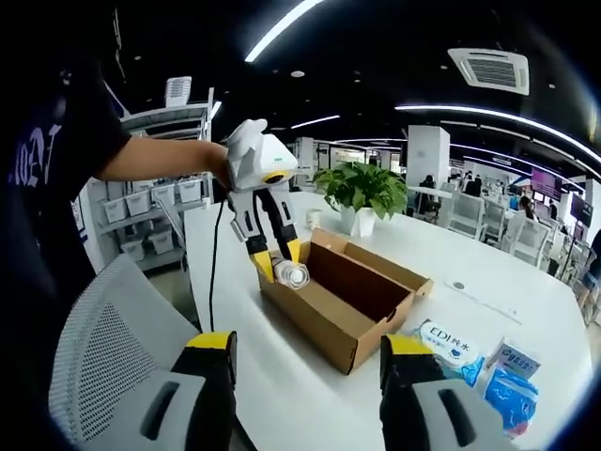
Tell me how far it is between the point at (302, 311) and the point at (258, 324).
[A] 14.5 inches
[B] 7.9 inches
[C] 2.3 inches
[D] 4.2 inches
[D]
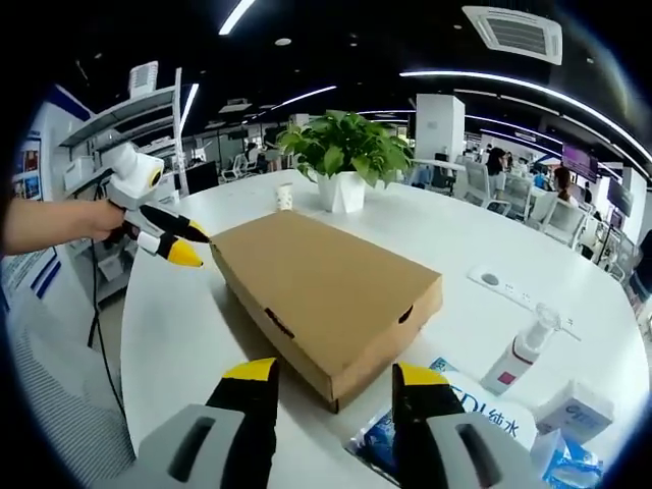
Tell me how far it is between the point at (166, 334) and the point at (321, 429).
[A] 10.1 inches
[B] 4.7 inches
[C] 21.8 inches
[A]
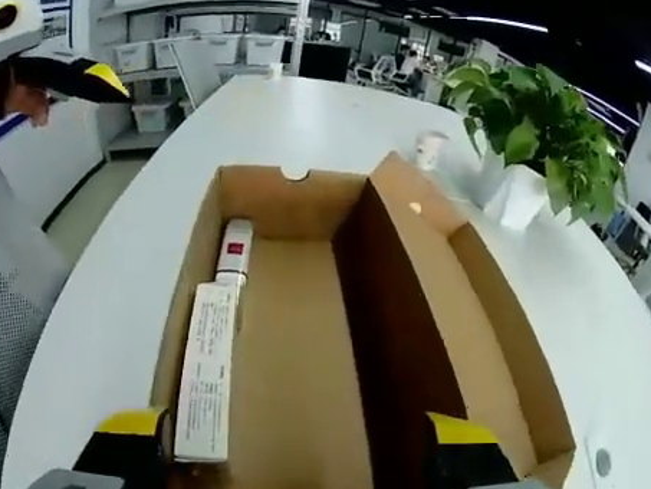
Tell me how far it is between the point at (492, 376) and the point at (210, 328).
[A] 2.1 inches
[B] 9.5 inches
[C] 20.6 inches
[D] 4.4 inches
[B]
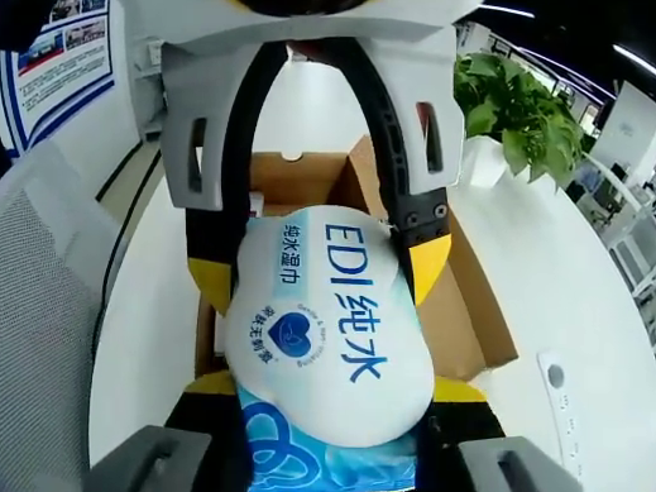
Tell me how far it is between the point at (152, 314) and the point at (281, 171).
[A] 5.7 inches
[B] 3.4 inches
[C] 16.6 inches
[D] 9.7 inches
[D]
